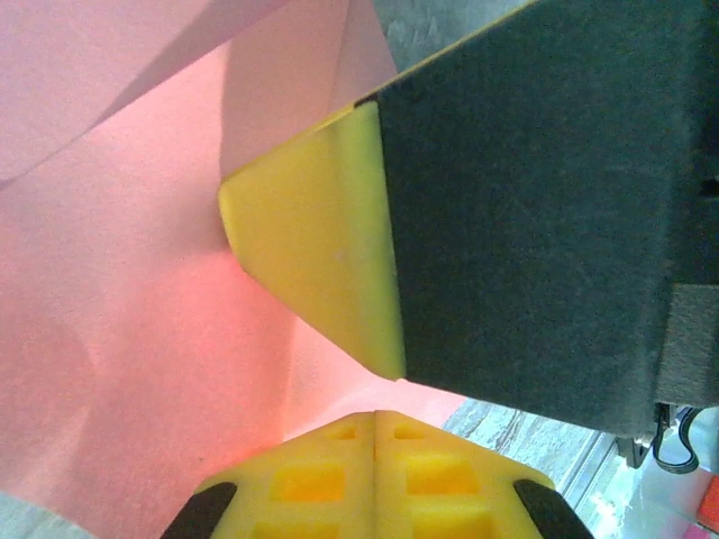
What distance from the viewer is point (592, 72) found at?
4.0cm

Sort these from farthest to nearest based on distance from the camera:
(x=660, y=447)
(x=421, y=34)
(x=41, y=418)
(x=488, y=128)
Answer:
(x=660, y=447) > (x=421, y=34) > (x=41, y=418) > (x=488, y=128)

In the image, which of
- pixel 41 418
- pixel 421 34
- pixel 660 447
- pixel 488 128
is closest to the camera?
pixel 488 128

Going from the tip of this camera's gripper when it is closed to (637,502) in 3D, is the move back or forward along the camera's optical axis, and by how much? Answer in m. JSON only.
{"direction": "forward", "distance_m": 0.247}

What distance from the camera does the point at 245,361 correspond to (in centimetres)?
8.9

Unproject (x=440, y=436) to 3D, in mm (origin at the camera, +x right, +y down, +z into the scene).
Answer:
(13, 29, 78)

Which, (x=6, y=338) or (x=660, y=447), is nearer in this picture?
(x=6, y=338)

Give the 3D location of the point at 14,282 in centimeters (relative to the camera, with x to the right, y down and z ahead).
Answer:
(-5.0, 0.2, 6.2)

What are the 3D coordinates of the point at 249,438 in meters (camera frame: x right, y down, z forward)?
(-0.025, 0.036, 0.094)

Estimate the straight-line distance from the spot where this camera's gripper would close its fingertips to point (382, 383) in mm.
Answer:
25

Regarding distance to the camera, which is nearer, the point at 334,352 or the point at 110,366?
the point at 110,366

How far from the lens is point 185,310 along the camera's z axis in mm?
79

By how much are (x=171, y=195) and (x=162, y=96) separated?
0.051 ft

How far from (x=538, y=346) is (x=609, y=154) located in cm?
2.3

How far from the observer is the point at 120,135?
6.6 centimetres

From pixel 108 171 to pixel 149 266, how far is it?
0.02 meters

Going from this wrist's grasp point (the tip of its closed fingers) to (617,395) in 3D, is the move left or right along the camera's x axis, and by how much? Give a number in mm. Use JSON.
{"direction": "right", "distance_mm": 30}

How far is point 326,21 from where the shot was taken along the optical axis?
0.08m

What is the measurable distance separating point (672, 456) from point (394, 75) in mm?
310

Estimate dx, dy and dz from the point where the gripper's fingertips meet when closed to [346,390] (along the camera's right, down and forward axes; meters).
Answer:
(-0.006, -0.005, 0.016)

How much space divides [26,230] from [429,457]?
0.226 feet

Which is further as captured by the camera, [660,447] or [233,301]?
[660,447]

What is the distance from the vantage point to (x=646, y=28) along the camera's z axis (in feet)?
0.13

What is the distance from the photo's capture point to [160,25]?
0.216 ft

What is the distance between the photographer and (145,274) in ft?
0.24

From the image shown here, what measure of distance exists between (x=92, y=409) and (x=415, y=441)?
5.4 cm

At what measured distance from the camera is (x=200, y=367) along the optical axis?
8.3 centimetres
